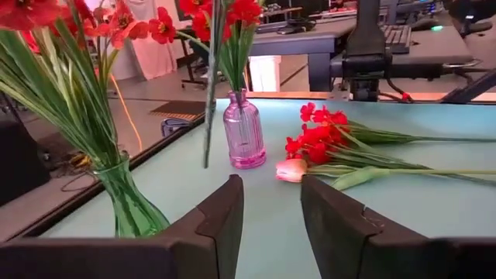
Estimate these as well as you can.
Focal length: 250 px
**More than 0.8 inches wide: is that true of the pink bud?
A. Yes
B. No**
A

**What distance is the pink bud from the camera at?
A. 30.5 inches
B. 14.3 inches**
B

**Would the purple vase go between two walls 1.3 inches apart?
A. Yes
B. No**
B

**camera to the purple vase distance pls
A. 8.1 inches
B. 15.9 inches**
B

